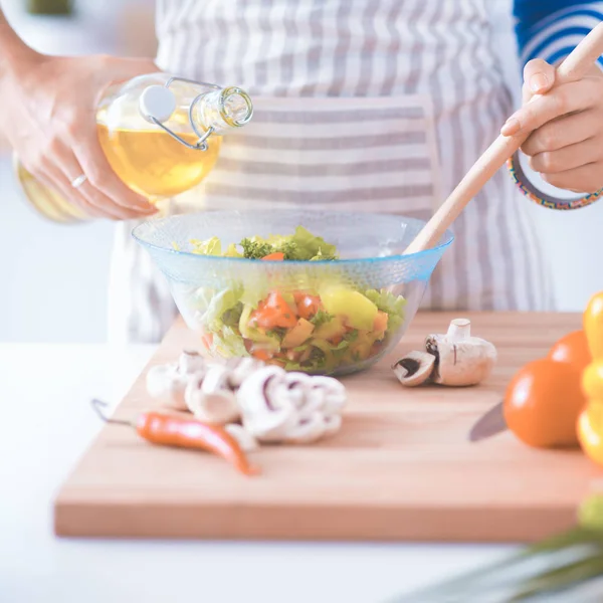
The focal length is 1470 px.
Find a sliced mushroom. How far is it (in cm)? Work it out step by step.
Location: (289, 406)
Opposite edges: (237, 399), (339, 412)
Size in pixels = sqrt((339 - 237)^2 + (412 - 399)^2) = 103 px
Real size ≈ 6.4 cm
Distance from the camera = focal length * real size / size in pixels = 1470 * 6.4 / 103 = 91.3 cm
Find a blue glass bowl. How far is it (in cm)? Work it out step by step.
Location: (305, 288)
Opposite edges: (163, 273), (422, 294)
Size in pixels = sqrt((422 - 163)^2 + (294 - 273)^2) = 260 px
Real size ≈ 18.3 cm
Distance from the camera = focal length * real size / size in pixels = 1470 * 18.3 / 260 = 103.5 cm
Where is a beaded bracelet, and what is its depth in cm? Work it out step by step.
Location: (541, 194)
Opposite edges: (507, 166), (585, 206)
Size in pixels = sqrt((585 - 507)^2 + (206 - 166)^2) = 88 px
Real size ≈ 7.1 cm
Distance from the camera = focal length * real size / size in pixels = 1470 * 7.1 / 88 = 118.6 cm
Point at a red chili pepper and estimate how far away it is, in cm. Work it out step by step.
Location: (187, 436)
Opposite edges: (92, 404), (257, 468)
Size in pixels = sqrt((257 - 92)^2 + (468 - 404)^2) = 177 px
Real size ≈ 10.8 cm
Distance from the camera = focal length * real size / size in pixels = 1470 * 10.8 / 177 = 89.7 cm
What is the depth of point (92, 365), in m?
1.130
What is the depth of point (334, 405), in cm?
92.4
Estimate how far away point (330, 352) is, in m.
1.028
